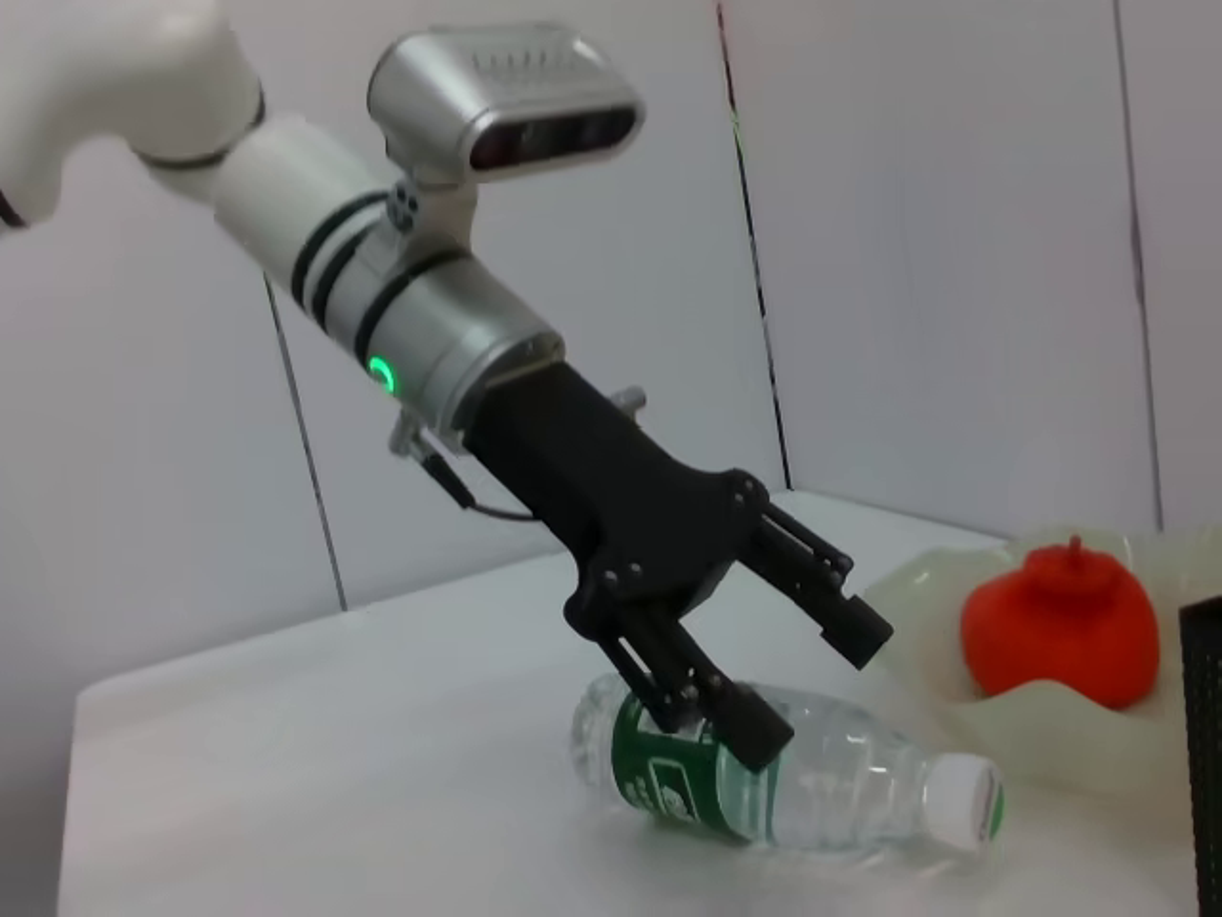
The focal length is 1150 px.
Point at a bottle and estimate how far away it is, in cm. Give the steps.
Position in the image: (850, 784)
Endpoints: (571, 733), (1002, 805)
Apparent size = sqrt((1002 - 571)**2 + (805 - 733)**2) = 437 px
Actual size ~ 17.8 cm
Distance from the camera = focal length * actual size / apparent size = 1150 * 17.8 / 437 = 46.8 cm
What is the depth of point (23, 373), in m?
0.817
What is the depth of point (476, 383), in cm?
38.9
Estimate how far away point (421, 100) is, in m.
0.366
